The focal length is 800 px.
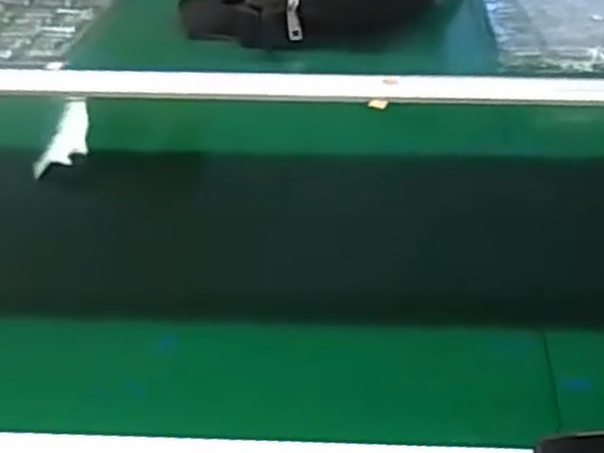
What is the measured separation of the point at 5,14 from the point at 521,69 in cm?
58.4

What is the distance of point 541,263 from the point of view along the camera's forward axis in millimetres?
1088

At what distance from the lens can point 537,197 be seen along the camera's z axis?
1066mm

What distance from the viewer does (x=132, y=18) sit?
934 millimetres

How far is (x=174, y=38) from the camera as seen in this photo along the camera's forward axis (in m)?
0.927

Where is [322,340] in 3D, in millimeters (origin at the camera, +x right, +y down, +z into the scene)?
(26, 135, 939)

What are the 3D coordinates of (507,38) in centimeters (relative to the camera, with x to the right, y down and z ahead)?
(22.0, -19.9, 83.7)

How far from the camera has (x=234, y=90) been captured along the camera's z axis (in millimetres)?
823

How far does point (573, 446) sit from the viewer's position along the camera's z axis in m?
0.398

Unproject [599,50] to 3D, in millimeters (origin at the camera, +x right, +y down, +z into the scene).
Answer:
(296, -174, 773)

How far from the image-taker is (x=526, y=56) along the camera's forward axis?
79.3cm

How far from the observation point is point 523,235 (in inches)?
42.52

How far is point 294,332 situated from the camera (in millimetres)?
959
